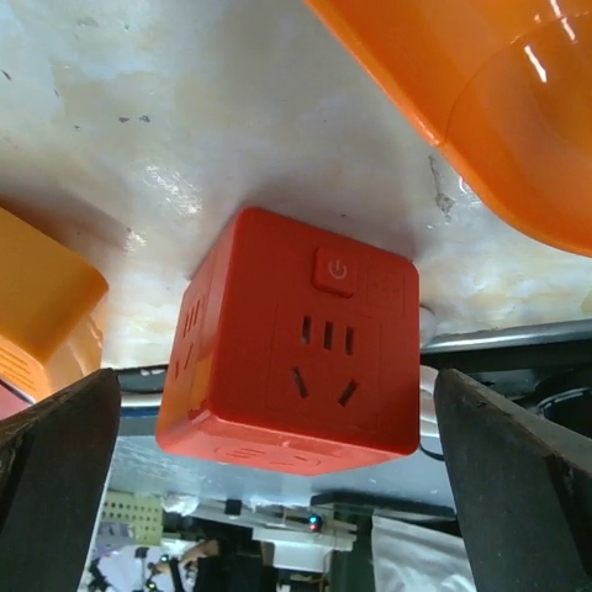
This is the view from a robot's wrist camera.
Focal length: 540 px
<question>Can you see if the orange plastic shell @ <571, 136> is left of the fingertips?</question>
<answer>nope</answer>
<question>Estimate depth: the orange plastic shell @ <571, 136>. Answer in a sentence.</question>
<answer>Seen from the camera, the orange plastic shell @ <571, 136> lies at a depth of 87 millimetres.</answer>
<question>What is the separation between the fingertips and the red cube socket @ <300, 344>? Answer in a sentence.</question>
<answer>The gap between the jaw tips and the red cube socket @ <300, 344> is about 17 millimetres.</answer>
